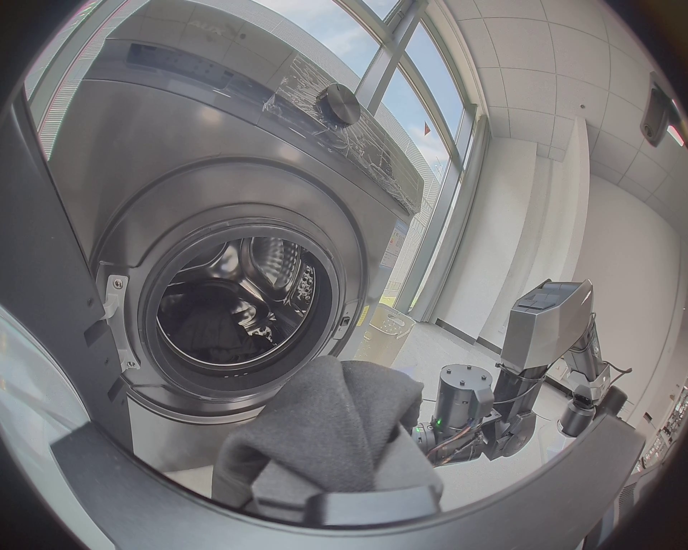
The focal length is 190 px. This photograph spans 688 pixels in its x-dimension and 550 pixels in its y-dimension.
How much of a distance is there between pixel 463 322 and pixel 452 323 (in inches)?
5.83

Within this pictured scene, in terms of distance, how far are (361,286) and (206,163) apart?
0.33 metres

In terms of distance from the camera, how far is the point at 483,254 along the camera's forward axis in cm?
196.2

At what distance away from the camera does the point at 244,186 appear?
0.18 m

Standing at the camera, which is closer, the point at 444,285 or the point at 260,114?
the point at 260,114

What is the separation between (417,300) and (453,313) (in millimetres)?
556

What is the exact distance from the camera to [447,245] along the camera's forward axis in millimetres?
1990

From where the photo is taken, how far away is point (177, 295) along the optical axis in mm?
378

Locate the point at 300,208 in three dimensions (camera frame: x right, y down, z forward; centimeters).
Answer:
(-5.6, -8.8, 23.6)

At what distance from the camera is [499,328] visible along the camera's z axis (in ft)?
6.38

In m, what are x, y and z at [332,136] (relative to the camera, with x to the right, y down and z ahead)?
(-0.014, -0.178, 0.205)

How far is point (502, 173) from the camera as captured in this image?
1765 millimetres

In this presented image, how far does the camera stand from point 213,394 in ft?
0.80

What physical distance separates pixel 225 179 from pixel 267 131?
6.8 centimetres

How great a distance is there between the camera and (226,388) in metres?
0.27

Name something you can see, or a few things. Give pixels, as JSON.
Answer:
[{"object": "cloth", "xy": [322, 430]}]

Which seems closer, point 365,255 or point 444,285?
point 365,255
